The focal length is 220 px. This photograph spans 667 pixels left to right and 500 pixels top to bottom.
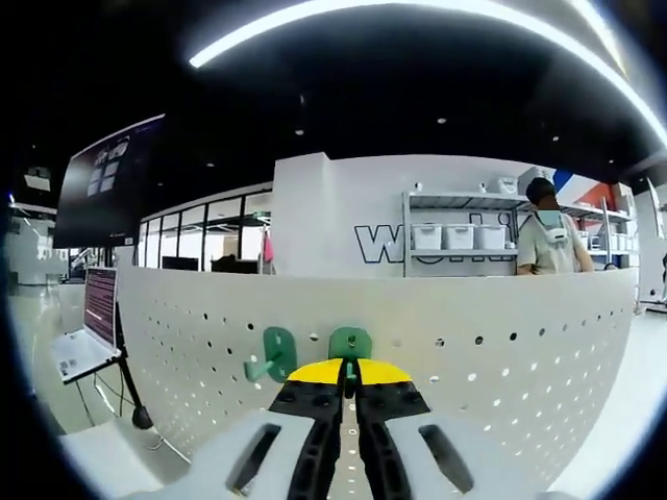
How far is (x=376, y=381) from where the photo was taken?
8.1 cm

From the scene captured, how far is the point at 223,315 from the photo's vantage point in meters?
0.148

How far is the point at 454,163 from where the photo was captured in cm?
242.7

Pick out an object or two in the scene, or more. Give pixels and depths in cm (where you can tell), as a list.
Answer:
- stand (89,333)
- person (547,245)
- pegboard (500,354): 10.4 cm
- mounted hook (273,354): 13.7 cm

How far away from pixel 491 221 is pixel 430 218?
0.830 m

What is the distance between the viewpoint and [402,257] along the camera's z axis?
8.314 ft

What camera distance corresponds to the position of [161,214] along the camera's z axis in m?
4.266

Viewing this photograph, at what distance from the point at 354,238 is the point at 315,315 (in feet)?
8.370

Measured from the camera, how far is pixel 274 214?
8.937 feet

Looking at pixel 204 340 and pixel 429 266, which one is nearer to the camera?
pixel 204 340

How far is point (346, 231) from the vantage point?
8.834 feet

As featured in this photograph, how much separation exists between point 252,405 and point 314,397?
125 mm

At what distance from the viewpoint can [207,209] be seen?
3.886m

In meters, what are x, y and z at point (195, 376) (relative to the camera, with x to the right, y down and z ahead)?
(-0.153, 0.122, 0.159)

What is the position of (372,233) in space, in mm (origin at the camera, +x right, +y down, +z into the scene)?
(311, -267, 2625)

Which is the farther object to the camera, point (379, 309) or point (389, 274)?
point (389, 274)

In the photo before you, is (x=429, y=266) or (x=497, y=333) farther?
(x=429, y=266)

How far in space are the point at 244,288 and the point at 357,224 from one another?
256.4cm
